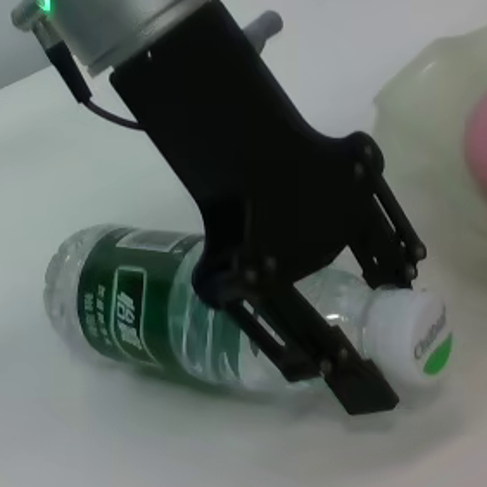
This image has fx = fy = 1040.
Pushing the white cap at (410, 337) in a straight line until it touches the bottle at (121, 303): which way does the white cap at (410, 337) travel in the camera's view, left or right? left
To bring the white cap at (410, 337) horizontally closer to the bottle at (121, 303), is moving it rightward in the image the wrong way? yes
